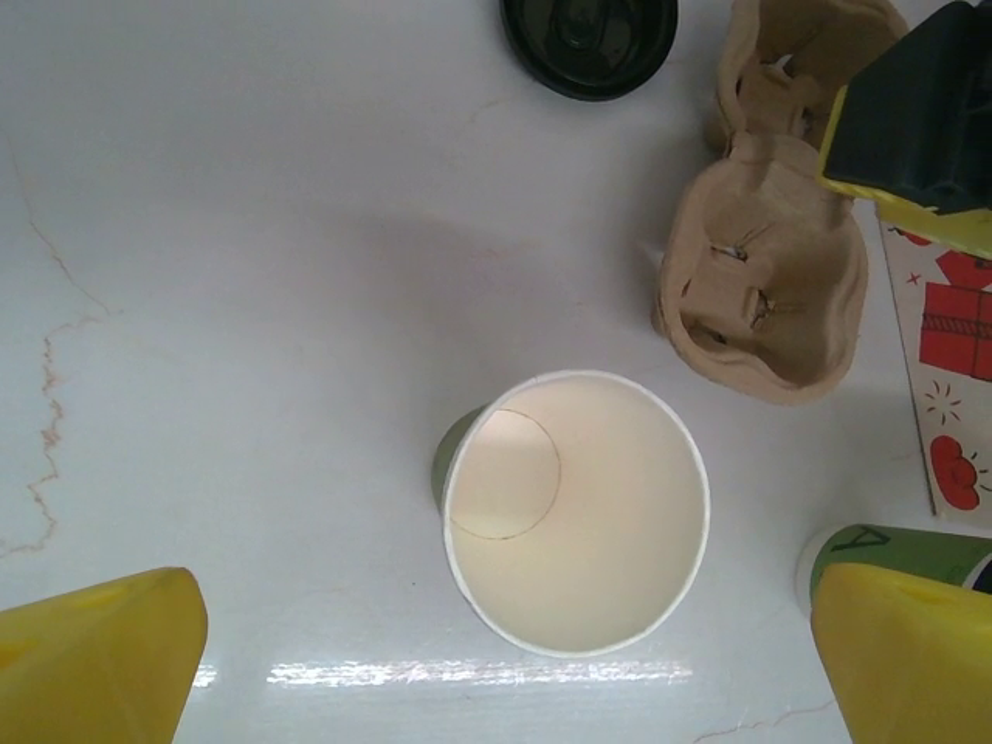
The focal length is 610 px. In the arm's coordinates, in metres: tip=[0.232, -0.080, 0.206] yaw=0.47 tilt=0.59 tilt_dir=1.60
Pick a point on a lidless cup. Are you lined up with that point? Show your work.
Lidless cup: pixel (577, 512)
Spot straight below the gripper: (390, 482)
Error right in the picture ≈ 0.080 m
Error up in the picture ≈ -0.014 m
Picture right, in the arm's axes = (cos(yaw), sin(yaw)) = (cos(0.47), sin(0.47)) = (0.892, 0.453)
Picture up, in the arm's axes = (-sin(yaw), cos(yaw)) = (-0.453, 0.892)
Move = error right × picture right + error up × picture up = 0.080 × (0.892, 0.453) + (-0.014) × (-0.453, 0.892) = (0.078, 0.024) m
Target = tip + move = (0.232, -0.080) + (0.078, 0.024) = (0.310, -0.056) m
Distance to move = √(0.078² + 0.024²) = 0.082 m
Lined up (within 0.02 m)? 0.082 ≥ 0.02, so no
